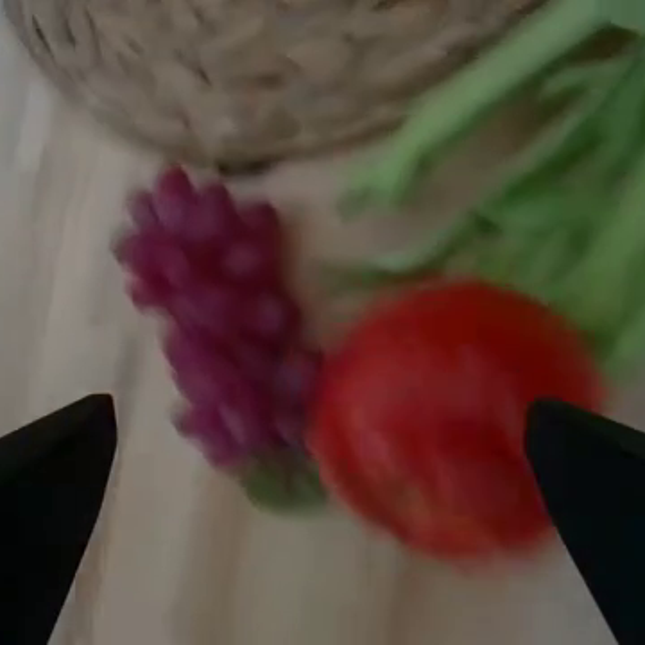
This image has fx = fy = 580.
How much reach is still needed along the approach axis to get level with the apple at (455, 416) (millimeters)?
~25 mm
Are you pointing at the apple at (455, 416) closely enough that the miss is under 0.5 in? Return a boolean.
False
